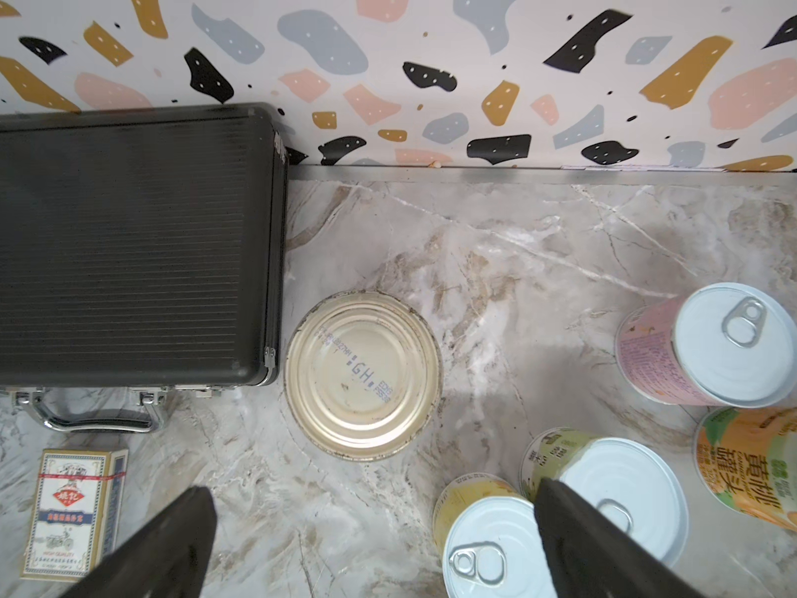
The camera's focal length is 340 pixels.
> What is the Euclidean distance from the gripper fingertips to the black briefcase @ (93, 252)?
27.9 centimeters
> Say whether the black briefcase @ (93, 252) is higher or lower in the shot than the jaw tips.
higher
